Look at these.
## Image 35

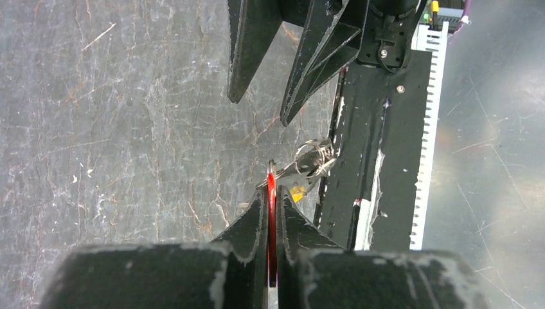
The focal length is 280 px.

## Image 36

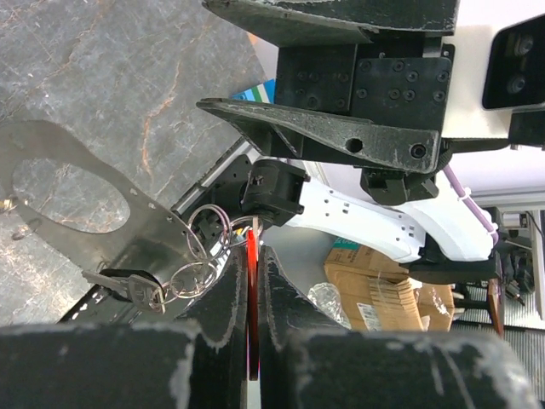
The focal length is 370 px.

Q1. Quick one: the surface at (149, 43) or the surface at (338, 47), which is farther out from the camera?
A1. the surface at (149, 43)

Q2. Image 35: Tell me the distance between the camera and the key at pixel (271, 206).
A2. 11.0 cm

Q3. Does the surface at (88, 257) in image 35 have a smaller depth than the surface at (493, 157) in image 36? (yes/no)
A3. yes

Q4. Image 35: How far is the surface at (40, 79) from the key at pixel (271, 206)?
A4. 52.2 cm

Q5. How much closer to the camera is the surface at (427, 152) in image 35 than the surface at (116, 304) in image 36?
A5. 7.3 cm

